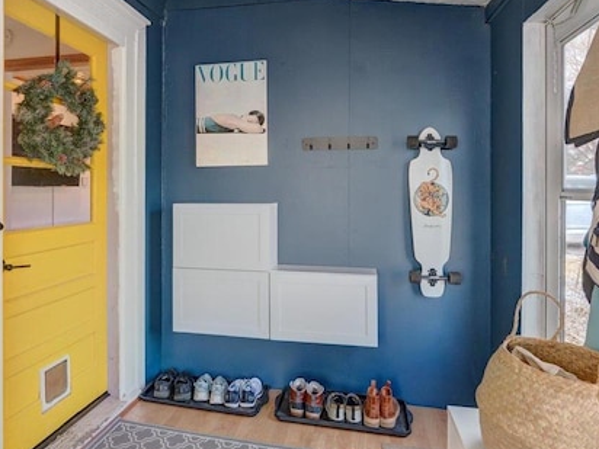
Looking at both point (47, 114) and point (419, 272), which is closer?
point (47, 114)

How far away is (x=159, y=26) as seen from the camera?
2361mm

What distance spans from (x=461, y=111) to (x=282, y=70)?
1.06 m

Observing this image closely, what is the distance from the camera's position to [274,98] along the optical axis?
2312 mm

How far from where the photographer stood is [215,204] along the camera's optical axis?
2309 millimetres

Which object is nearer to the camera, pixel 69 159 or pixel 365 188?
pixel 69 159

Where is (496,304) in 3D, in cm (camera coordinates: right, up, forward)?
(105, -42, 218)

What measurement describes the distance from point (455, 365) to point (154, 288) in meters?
1.84

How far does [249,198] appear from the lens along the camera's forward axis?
2.39 meters

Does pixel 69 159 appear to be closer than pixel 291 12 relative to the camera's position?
Yes

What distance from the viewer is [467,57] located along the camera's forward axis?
2182 millimetres

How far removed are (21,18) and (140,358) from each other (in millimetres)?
1878

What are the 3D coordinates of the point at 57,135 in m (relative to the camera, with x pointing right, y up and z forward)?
(-1.08, 0.40, 1.64)

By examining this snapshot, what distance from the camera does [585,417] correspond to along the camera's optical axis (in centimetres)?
79

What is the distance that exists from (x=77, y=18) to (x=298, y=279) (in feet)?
5.66

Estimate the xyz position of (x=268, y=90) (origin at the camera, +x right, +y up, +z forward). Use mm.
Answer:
(-195, 823, 2312)

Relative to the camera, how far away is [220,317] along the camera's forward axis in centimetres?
229

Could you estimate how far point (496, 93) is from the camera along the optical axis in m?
2.11

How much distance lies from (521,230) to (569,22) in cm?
90

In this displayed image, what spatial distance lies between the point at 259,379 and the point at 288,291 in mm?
616

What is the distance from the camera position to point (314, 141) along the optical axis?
2308 mm
